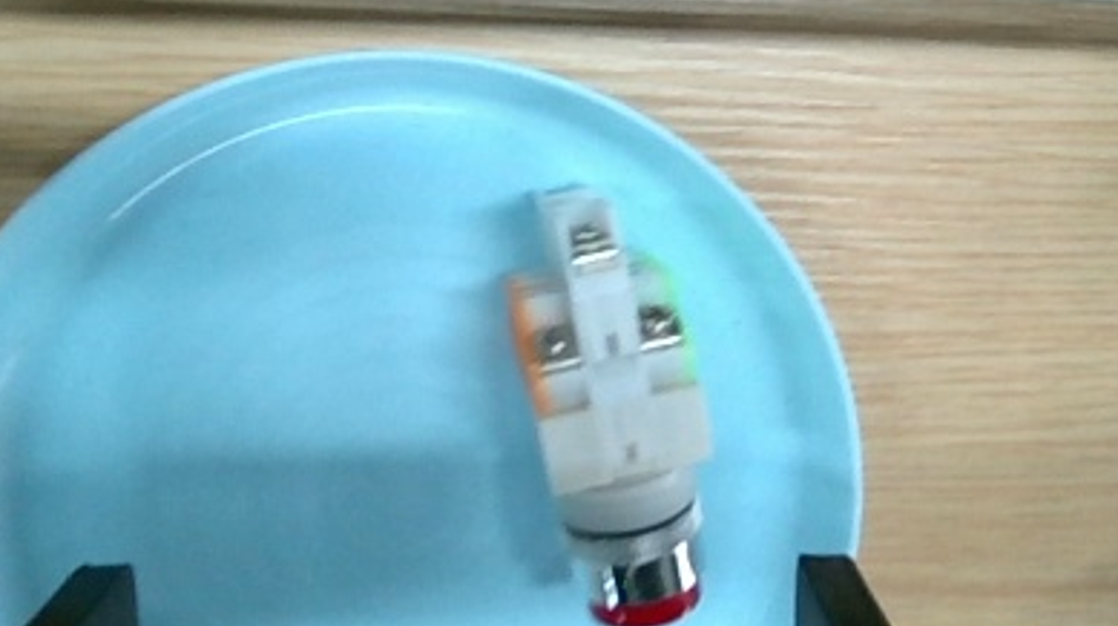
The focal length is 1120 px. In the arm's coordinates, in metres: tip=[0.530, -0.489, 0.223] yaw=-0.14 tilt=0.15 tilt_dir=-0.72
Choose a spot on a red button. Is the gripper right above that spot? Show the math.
Red button: pixel (607, 397)
Where the gripper would land: (452, 405)
Offset right in the picture: about 0.026 m
Offset up in the picture: about 0.013 m
Picture right, in the arm's axes = (cos(yaw), sin(yaw)) = (cos(-0.14), sin(-0.14)) = (0.990, -0.140)
Picture up, in the arm's axes = (-sin(yaw), cos(yaw)) = (0.140, 0.990)
Move = offset right * picture right + offset up * picture up = 0.026 * (0.990, -0.140) + 0.013 * (0.140, 0.990) = (0.028, 0.009) m
New position = tip + move = (0.530, -0.489) + (0.028, 0.009) = (0.558, -0.480) m
Length of the move = sqrt(0.028^2 + 0.009^2) = 0.029 m
Lined up (within 0.02 m)? 0.029 >= 0.02, so no
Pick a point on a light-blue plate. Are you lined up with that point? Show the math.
Light-blue plate: pixel (248, 383)
Where the gripper would land: (452, 405)
Offset right in the picture: about -0.041 m
Offset up in the picture: about 0.007 m
Picture right, in the arm's axes = (cos(yaw), sin(yaw)) = (cos(-0.14), sin(-0.14)) = (0.990, -0.140)
Picture up, in the arm's axes = (-sin(yaw), cos(yaw)) = (0.140, 0.990)
Move = offset right * picture right + offset up * picture up = -0.041 * (0.990, -0.140) + 0.007 * (0.140, 0.990) = (-0.040, 0.013) m
New position = tip + move = (0.530, -0.489) + (-0.040, 0.013) = (0.490, -0.476) m
Length of the move = sqrt((-0.040)^2 + 0.013^2) = 0.042 m
Lined up (within 0.02 m)? 0.042 >= 0.02, so no
